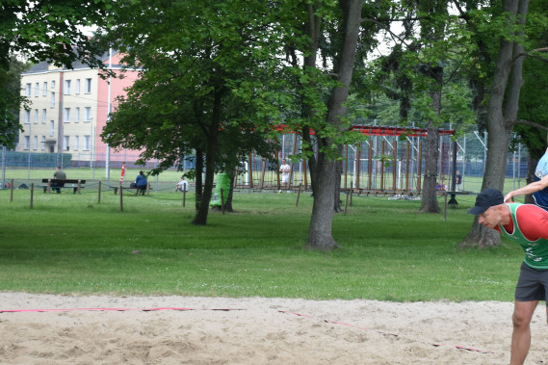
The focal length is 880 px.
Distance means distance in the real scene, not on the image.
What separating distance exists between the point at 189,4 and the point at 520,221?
1336cm

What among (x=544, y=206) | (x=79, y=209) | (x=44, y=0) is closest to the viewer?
(x=544, y=206)

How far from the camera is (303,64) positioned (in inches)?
1056

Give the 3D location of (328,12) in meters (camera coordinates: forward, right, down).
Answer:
(18.57, 1.17, -3.63)

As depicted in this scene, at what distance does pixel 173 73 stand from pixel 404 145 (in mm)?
33578

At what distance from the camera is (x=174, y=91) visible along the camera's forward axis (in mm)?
25688

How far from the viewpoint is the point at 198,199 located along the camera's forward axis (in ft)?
97.6

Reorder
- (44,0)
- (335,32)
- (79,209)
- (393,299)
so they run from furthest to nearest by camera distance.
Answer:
(79,209) → (335,32) → (44,0) → (393,299)

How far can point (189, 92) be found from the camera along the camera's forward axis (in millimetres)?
27344

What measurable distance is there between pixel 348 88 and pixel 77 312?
36.1ft

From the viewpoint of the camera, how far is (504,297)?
12.7 metres

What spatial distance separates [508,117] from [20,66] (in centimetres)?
3247

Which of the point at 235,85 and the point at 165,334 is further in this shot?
the point at 235,85

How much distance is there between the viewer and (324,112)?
18.6 metres

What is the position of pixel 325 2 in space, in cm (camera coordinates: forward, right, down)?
(1844, 108, -381)

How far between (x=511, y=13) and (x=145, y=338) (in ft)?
46.7

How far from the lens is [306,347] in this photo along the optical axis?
29.2 feet

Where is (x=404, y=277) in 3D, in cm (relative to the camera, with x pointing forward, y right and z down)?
(1526, 228, 166)

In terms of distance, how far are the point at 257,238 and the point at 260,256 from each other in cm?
482

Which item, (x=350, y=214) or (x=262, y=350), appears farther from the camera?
(x=350, y=214)

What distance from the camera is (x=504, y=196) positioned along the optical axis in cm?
814

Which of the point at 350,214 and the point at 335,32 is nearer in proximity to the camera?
the point at 335,32

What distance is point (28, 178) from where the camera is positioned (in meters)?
52.2
